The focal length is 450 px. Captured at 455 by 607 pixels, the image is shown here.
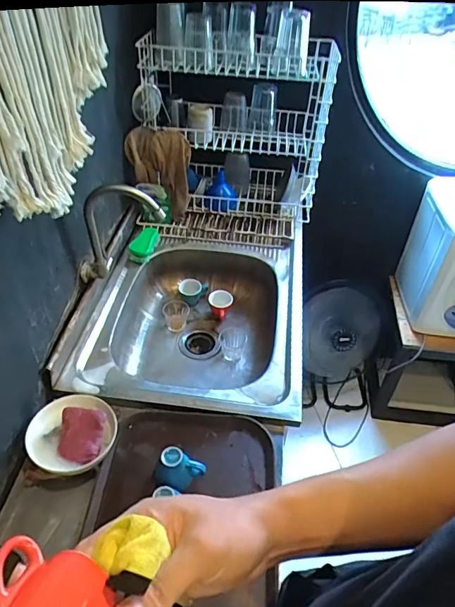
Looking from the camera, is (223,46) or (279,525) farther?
(223,46)

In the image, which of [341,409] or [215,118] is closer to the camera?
[215,118]

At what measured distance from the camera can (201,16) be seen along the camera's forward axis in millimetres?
1114

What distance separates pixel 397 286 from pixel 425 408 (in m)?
0.49

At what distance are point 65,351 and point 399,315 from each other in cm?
109.5

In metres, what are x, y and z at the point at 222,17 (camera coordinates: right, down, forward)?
(-0.013, -0.718, 1.128)

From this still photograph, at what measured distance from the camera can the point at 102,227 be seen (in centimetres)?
107.7

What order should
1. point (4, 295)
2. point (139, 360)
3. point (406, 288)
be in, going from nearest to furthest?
point (4, 295) → point (139, 360) → point (406, 288)

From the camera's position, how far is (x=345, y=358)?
5.181ft

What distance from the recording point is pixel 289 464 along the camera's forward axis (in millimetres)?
1563

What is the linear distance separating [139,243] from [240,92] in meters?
0.50

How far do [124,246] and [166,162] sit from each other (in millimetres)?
259

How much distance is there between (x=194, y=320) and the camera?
120.3 centimetres

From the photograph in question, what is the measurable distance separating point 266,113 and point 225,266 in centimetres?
46.7

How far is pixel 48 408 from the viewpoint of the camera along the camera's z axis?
81.9 centimetres

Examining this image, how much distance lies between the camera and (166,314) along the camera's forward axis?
45.91 inches

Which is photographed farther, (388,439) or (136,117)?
(388,439)

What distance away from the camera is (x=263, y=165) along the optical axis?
135.7 cm

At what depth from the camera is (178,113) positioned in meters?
1.22

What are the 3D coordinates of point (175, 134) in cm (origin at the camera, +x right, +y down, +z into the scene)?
(-13.6, -44.4, 118.1)

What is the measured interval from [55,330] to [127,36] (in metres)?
0.72

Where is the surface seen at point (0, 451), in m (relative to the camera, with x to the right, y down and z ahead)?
(-0.368, 0.240, 0.727)

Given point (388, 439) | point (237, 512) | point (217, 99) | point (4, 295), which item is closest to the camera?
point (237, 512)
